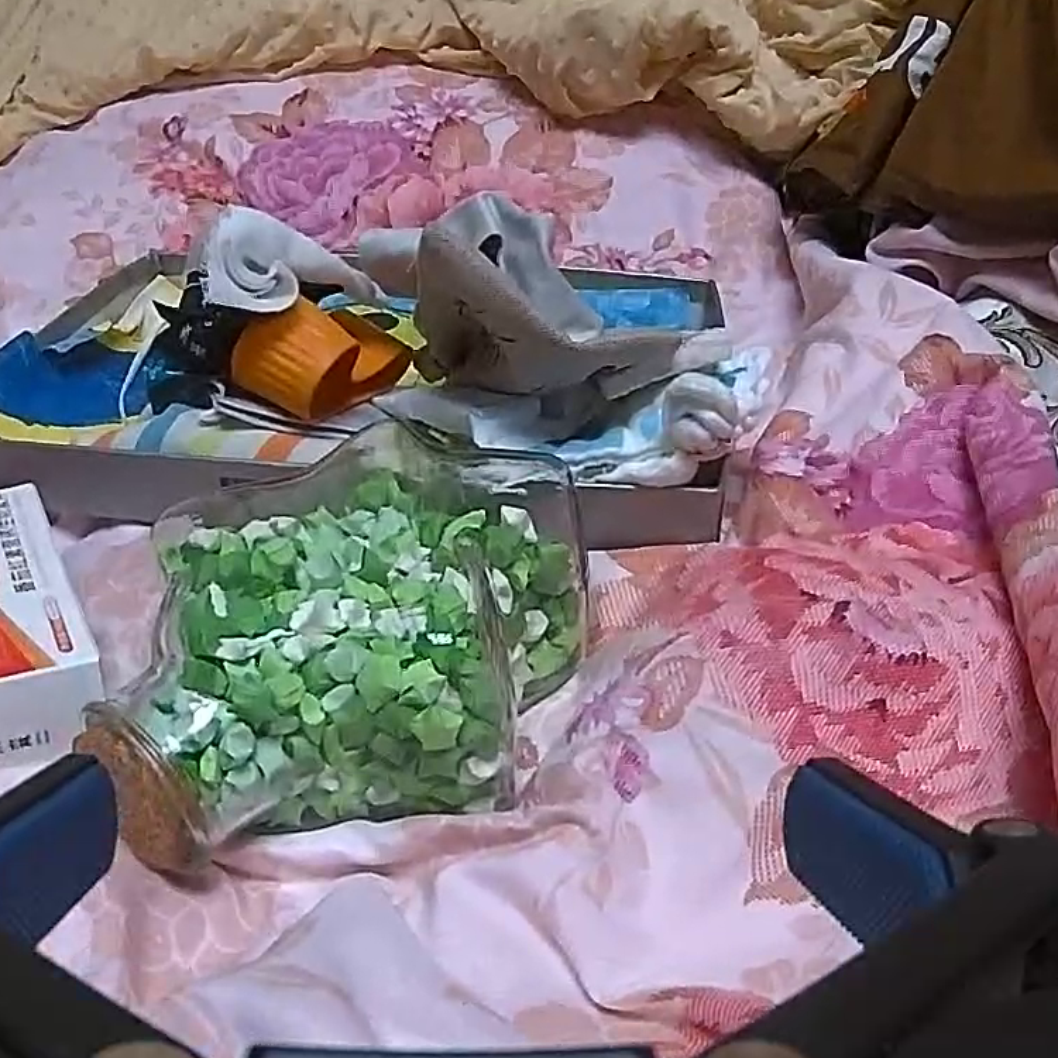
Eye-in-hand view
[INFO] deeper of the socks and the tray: The tray
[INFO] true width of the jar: 139mm
